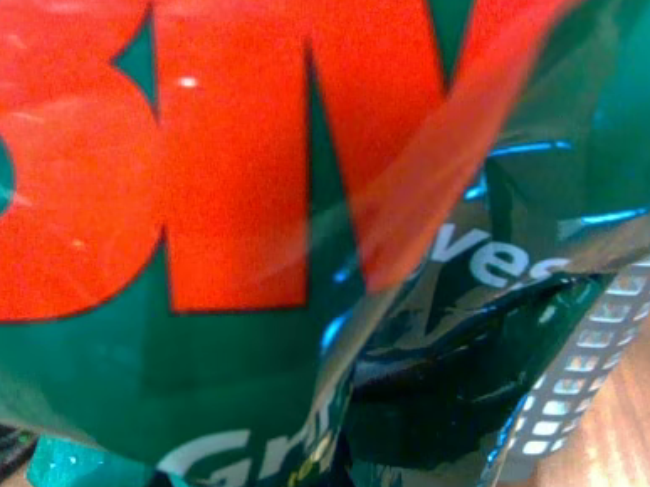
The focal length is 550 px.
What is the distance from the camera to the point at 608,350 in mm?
404

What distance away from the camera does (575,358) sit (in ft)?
1.342

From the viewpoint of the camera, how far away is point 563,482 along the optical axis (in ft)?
1.630

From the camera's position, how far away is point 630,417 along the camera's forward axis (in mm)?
595

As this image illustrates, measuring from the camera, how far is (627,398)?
62.4 cm

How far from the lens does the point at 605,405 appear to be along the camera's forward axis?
0.609m

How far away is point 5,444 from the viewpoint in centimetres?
37.2

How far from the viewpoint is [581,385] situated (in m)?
0.426

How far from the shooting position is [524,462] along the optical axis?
476 millimetres
